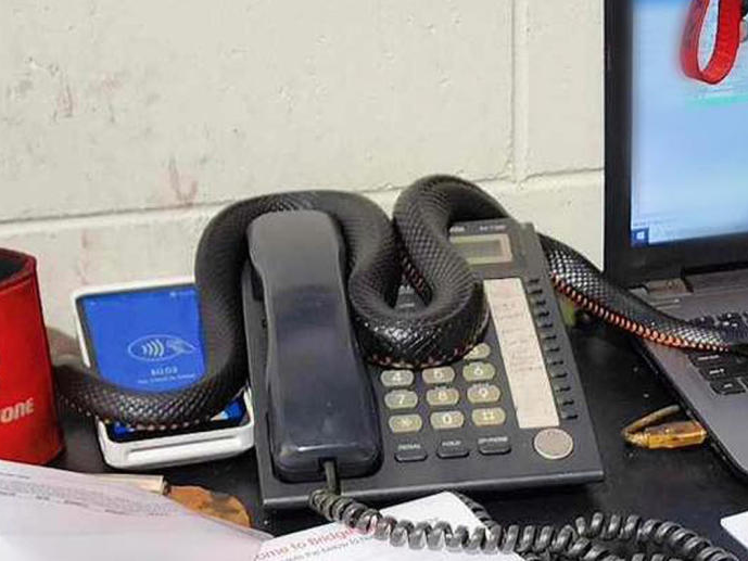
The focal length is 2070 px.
From the camera, how far is the spot at (578, 139)?
Options: 647 centimeters | 146 centimeters | 1361 centimeters | 308 centimeters
Answer: 146 centimeters
From the camera, how far is the black desk phone?
Options: 186 centimeters | 282 centimeters | 122 centimeters | 81 centimeters
Answer: 122 centimeters
From the camera, how far is the coiled phone cord @ (524, 537)?
Options: 115 centimeters | 282 centimeters | 180 centimeters
Answer: 115 centimeters
From the camera, how far is the black snake?
Options: 64 centimeters | 125 centimeters
Answer: 125 centimeters
From the camera, how far is the phone handset?
Options: 120 centimeters | 56 centimeters | 82 centimeters
Answer: 120 centimeters
From the camera, how far is the spot at (455, 60)?
Options: 294 centimeters | 33 centimeters | 68 centimeters | 141 centimeters
Answer: 141 centimeters
Find the distance between the coiled phone cord @ (524, 537) and the black desk phone @ (400, 406).
Options: 12 centimeters | 18 centimeters | 9 centimeters
Answer: 12 centimeters
